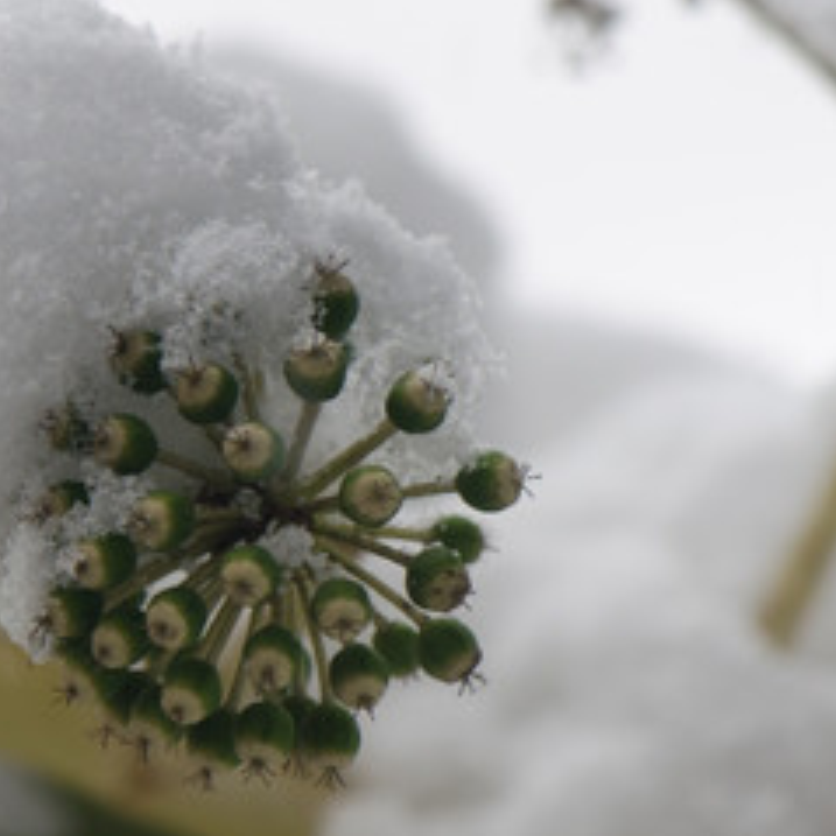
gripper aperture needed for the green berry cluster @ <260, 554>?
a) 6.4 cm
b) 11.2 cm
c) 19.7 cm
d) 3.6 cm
d
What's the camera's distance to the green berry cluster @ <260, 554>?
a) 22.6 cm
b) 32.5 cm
a
